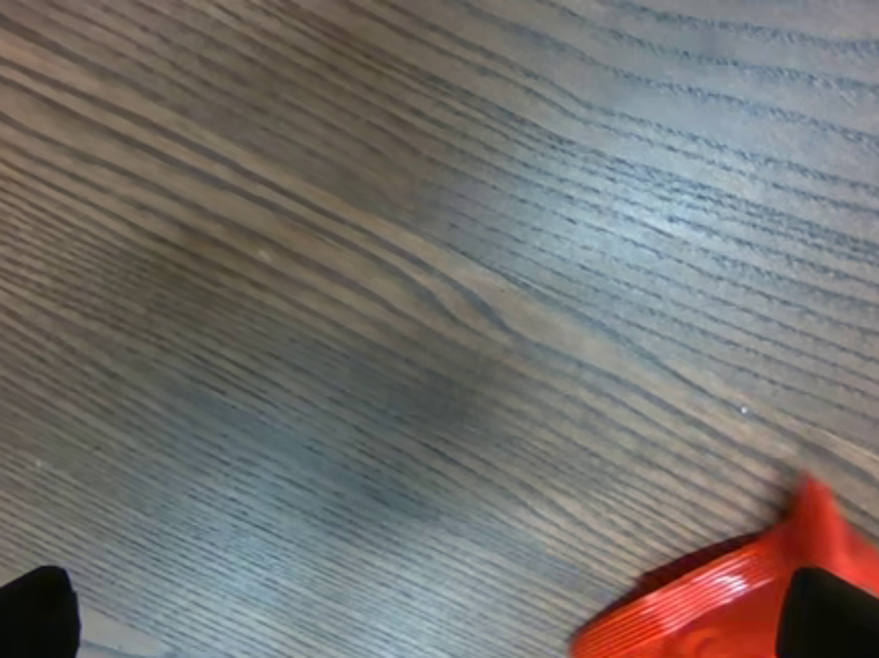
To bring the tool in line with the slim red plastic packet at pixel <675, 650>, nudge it right.
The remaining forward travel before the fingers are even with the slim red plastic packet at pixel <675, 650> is 8 centimeters.
